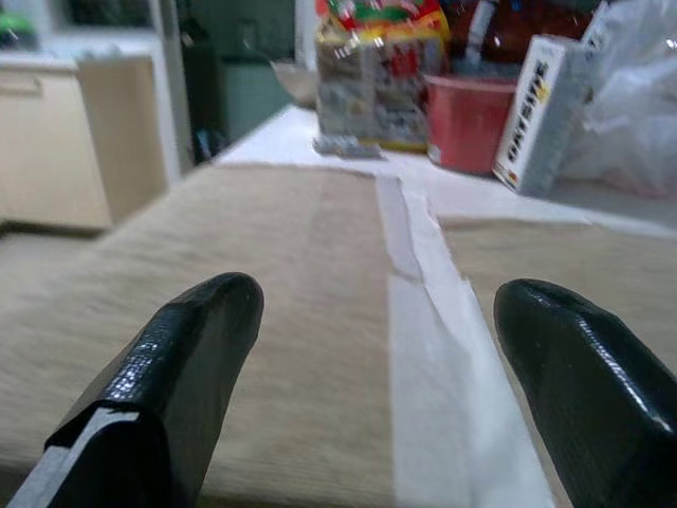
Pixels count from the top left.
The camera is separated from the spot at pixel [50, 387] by 154 mm.
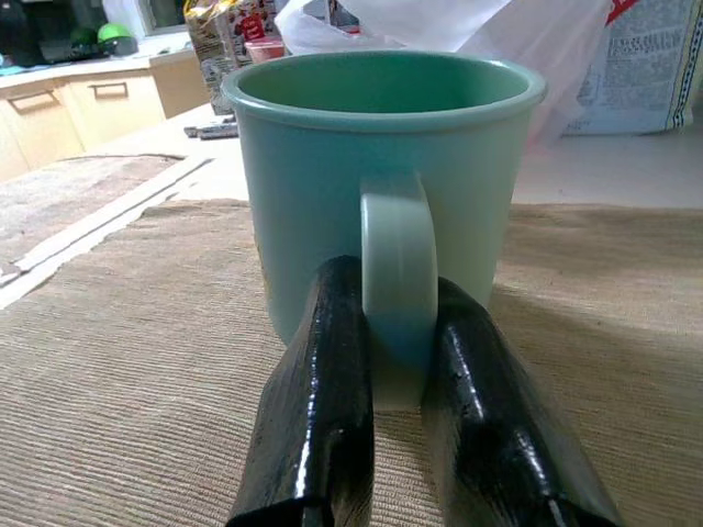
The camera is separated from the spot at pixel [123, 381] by 150 mm.
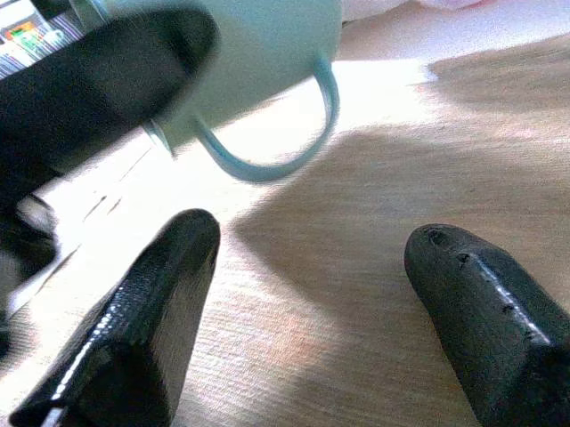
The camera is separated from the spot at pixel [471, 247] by 75 mm.
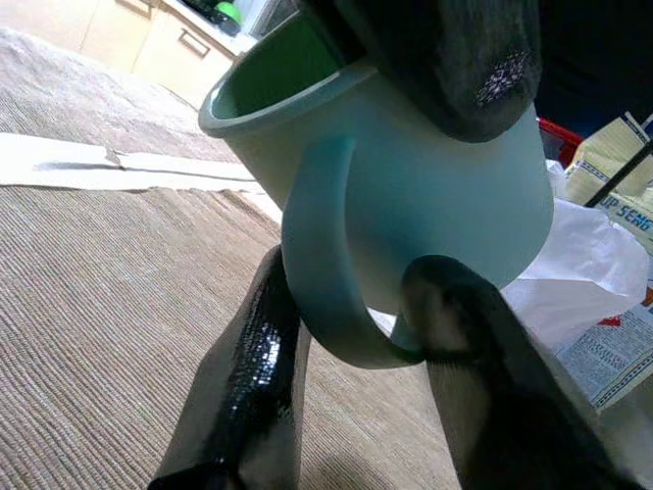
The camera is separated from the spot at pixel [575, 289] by 250 mm.
